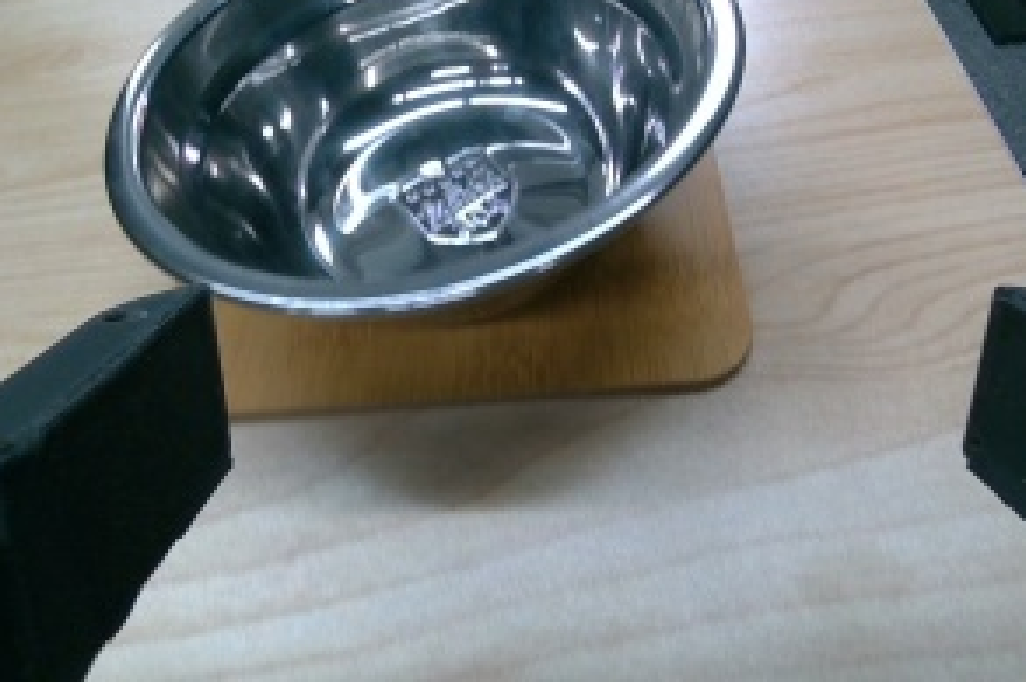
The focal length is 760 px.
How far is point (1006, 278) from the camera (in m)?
0.165
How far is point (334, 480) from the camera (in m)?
0.158
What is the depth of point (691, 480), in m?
0.147
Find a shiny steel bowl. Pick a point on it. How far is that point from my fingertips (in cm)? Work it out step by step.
Where the fingertips would meet: pixel (590, 320), depth: about 11.2 cm
Shiny steel bowl: pixel (421, 106), depth: about 20.6 cm
Ahead = object depth - fingertip depth = 20.6 - 11.2 = 9.4 cm
Right of the fingertips: about -3.8 cm
Down from the fingertips: about -5.1 cm
Straight-line distance = sqrt(ahead^2 + right^2 + down^2) = sqrt(9.4^2 + (-3.8)^2 + (-5.1)^2) = 11.3 cm
